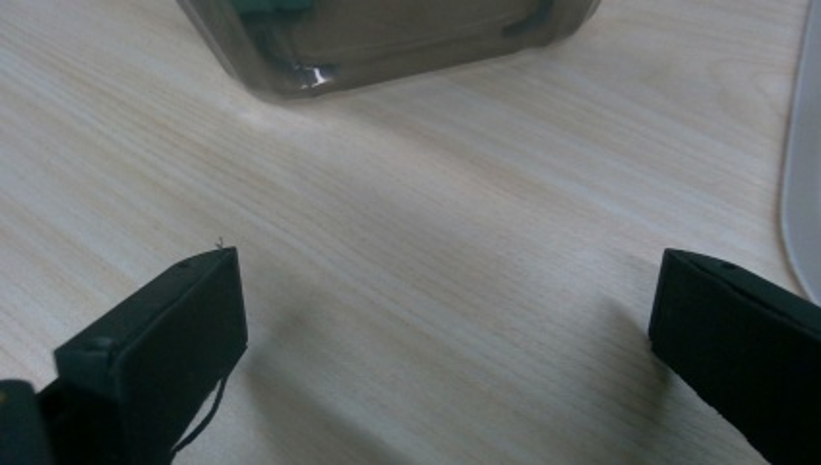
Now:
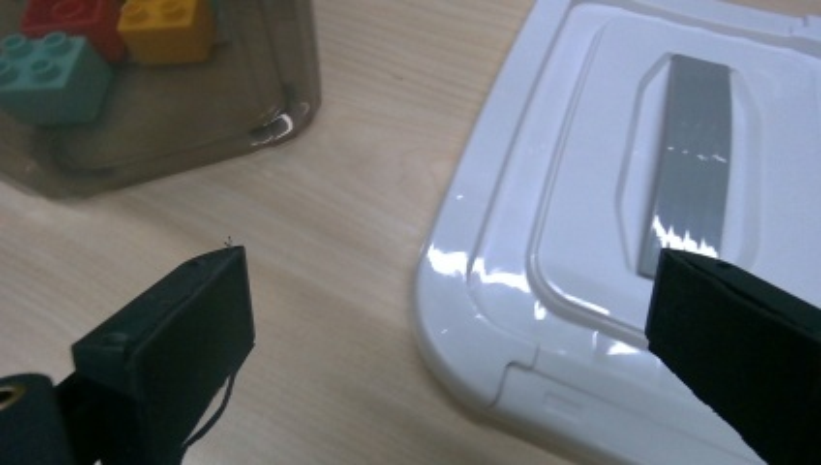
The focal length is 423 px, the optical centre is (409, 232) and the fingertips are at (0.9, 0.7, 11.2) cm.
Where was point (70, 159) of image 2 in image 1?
[285, 53]
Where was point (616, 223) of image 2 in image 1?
out of view
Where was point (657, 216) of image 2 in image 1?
out of view
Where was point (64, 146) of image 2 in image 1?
[276, 37]
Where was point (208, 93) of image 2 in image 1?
out of view
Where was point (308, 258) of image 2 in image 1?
[616, 188]
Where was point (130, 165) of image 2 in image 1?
[355, 63]
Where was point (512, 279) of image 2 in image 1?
out of view
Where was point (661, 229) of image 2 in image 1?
out of view
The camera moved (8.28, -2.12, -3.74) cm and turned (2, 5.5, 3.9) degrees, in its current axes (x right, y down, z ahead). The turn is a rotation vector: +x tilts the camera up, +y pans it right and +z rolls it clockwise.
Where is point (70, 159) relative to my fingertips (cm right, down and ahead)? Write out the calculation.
In image 1: (285, 53)
Lens distortion: small
Corrected for the turn = (285, 53) rotated by (-2, -5.5, -3.9) degrees = (230, 75)
Shift in x = 230 - 70 = 160 px
Pixels from centre = 230 - 409 = -179 px
Depth = (focal length * move right - pixels from centre * move ahead) / shift = (423 * 8.28 - (-179) * (-3.74)) / 160 = (3502.44 - 669.46) / 160 = 2832.98 / 160 = 17.7 cm
Right of the camera ~ -14.4 cm
Down from the camera ~ -3.1 cm
Offset = (right, down, depth) - fingertips = (-14.4, -3.1, 17.7) - (0.9, 0.7, 11.2) = (-15.3, -3.8, 6.5) cm
Between the fingers? no
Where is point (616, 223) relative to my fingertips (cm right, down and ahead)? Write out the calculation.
In image 1: out of view, so can't triangulate
Estimated depth ~ 15.8 cm
Right of the camera = (x - centre x) * depth / focal length = (616 - 409) * 15.8 / 423 = 7.7 cm
Down from the camera = (y - centre y) * depth / focal length = (223 - 232) * 15.8 / 423 = -0.3 cm
Offset = (right, down, depth) - fingertips = (7.7, -0.3, 15.8) - (0.9, 0.7, 11.2) = (6.8, -1.0, 4.6) cm
Between the fingers? no
